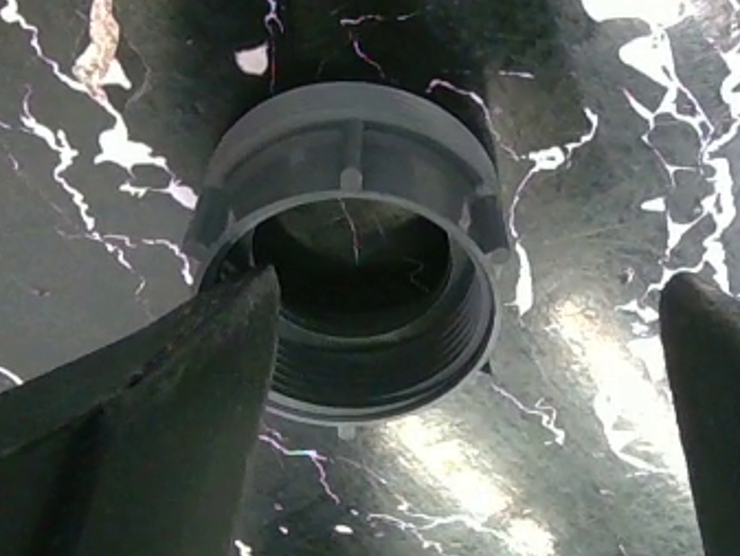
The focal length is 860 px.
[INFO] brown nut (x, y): Not in this picture
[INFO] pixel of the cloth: No cloth in view
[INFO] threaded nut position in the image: [350, 137]
